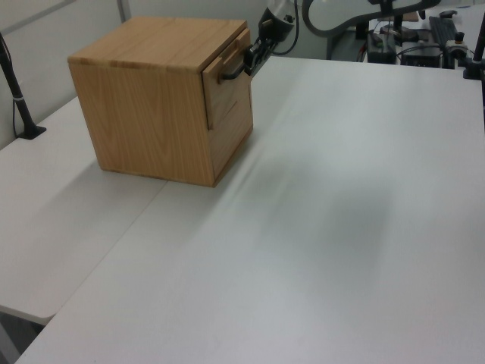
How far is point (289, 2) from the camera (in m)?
0.99
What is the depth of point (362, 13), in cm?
87.8
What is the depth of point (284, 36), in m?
1.07
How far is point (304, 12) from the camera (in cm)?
92.1
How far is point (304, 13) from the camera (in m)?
0.92
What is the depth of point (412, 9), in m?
0.86
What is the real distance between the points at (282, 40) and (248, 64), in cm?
11.3
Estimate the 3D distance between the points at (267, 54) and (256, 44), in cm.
6.3
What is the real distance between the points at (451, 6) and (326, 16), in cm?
23.1
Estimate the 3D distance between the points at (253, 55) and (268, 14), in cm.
9.6
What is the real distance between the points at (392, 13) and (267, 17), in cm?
29.4
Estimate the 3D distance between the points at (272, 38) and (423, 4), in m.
0.34
